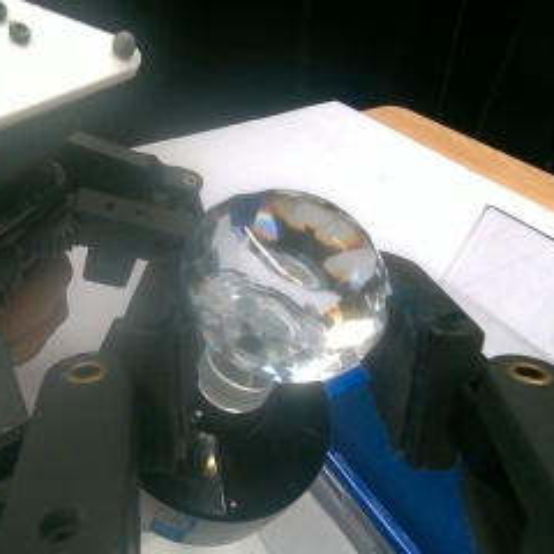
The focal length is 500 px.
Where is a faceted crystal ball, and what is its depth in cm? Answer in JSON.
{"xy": [287, 282], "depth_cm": 7.9}
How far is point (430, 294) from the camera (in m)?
0.084
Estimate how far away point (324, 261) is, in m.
0.083
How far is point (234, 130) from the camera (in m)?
0.522
